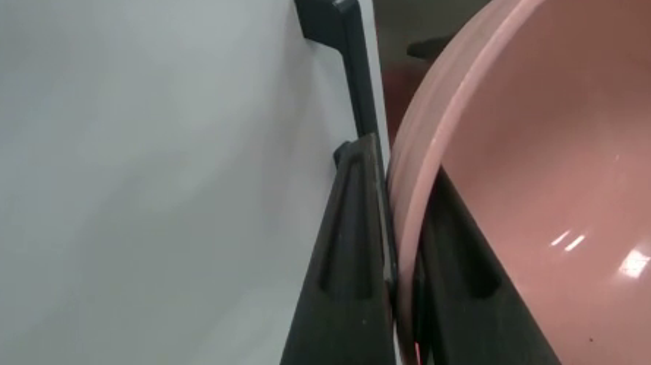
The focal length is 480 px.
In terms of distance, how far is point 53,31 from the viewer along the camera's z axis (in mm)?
125

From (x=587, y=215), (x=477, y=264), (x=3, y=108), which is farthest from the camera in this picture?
(x=587, y=215)

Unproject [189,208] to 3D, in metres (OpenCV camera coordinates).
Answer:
(-0.053, 0.010, 0.188)

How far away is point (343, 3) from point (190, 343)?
16.4cm

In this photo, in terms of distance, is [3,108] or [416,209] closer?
[416,209]

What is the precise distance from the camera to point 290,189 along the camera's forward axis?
0.771 feet

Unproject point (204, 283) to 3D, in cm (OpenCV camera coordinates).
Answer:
(-5.3, 4.5, 21.3)

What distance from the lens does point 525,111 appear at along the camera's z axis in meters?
0.138

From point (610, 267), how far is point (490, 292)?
101 mm

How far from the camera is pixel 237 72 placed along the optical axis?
180mm

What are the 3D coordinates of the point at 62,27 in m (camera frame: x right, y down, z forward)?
(-0.068, -0.041, 0.126)

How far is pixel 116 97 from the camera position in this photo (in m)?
0.146

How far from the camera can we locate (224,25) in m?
0.167

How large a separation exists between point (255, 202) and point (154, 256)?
0.168 feet

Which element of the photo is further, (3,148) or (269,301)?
(269,301)

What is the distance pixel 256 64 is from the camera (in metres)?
0.186

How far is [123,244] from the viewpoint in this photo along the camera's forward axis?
17.1 cm

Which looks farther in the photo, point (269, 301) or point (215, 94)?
point (269, 301)

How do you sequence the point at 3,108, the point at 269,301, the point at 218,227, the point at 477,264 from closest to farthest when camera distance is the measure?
the point at 477,264
the point at 3,108
the point at 218,227
the point at 269,301

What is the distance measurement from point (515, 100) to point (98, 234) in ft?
0.455

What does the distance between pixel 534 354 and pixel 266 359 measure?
0.796 feet

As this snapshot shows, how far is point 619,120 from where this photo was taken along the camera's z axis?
0.147 metres

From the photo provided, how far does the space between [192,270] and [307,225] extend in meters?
0.075
